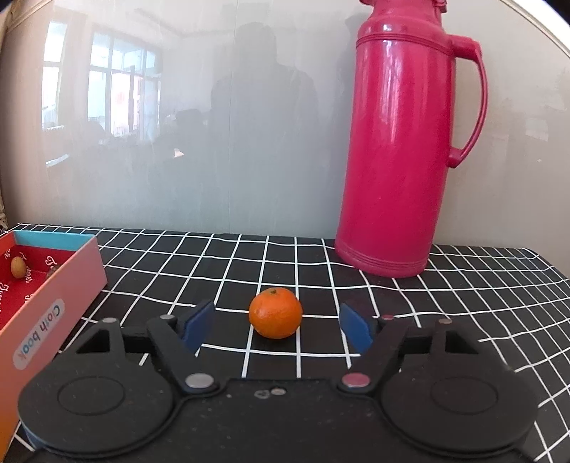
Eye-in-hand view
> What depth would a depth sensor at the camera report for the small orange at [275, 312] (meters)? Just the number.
0.190
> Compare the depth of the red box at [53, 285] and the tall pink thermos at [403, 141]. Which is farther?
tall pink thermos
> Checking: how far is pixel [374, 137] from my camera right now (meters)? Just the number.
0.260
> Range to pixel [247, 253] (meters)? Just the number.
0.329
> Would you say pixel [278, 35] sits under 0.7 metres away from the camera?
yes
